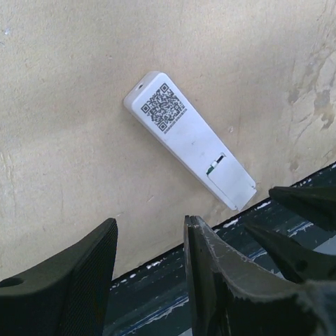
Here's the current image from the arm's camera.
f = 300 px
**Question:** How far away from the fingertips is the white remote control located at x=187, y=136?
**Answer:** about 0.103 m

